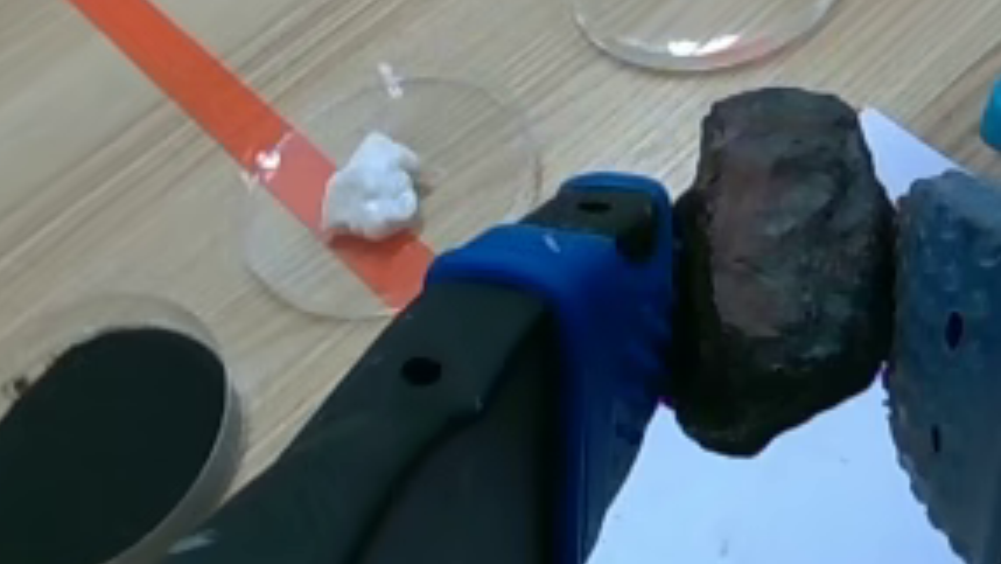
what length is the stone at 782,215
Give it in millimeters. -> It comes to about 34 millimeters.
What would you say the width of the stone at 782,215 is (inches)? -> I'd put it at 0.8 inches.
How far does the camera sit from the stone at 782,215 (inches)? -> It's about 4.7 inches away.
